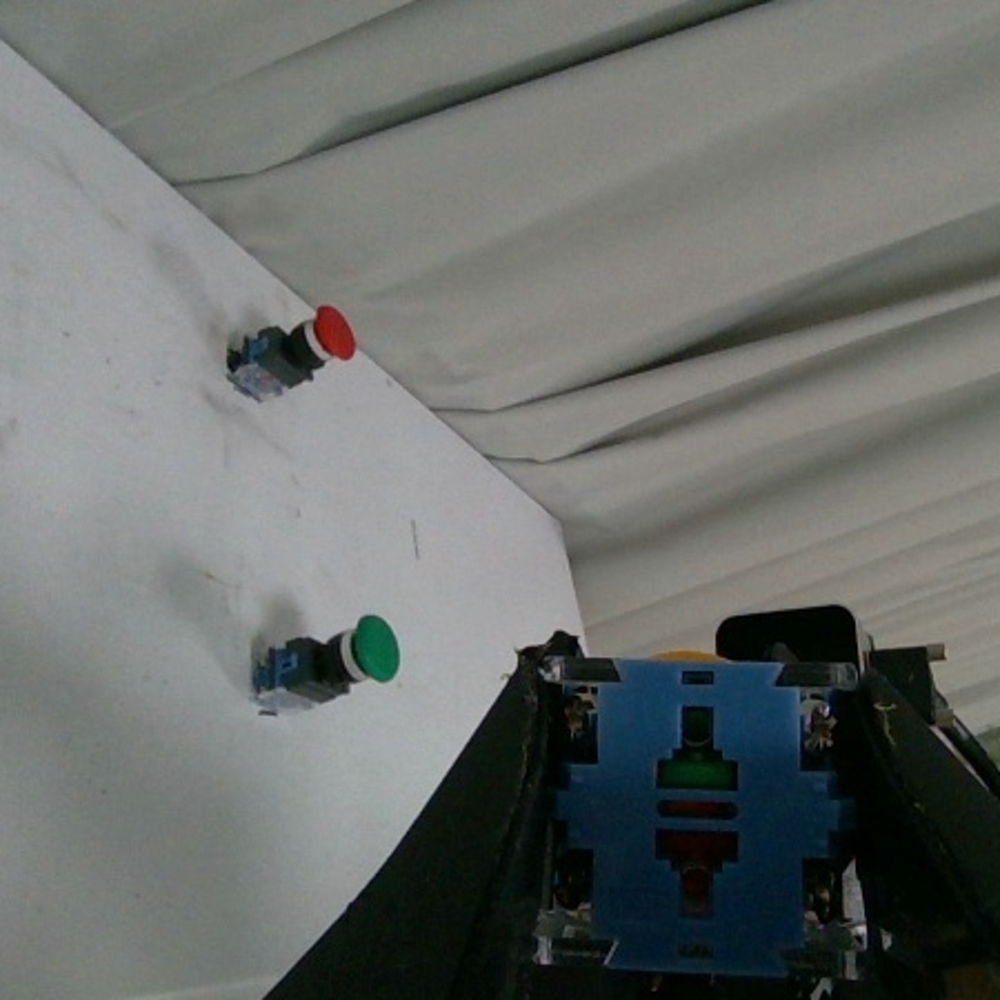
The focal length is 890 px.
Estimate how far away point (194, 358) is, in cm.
52.9
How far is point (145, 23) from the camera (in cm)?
46.1
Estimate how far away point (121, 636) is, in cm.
40.3
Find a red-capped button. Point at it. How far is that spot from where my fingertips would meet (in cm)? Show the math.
Where the fingertips would meet: pixel (686, 664), depth ≈ 10.2 cm
Red-capped button: pixel (332, 327), depth ≈ 55.3 cm
Ahead = object depth − fingertip depth = 55.3 − 10.2 = 45.1 cm
Right of the fingertips ≈ -18.2 cm
Down from the fingertips ≈ -11.5 cm
Total distance = √(ahead² + right² + down²) = √(45.1² + (-18.2)² + (-11.5)²) = 50.0 cm
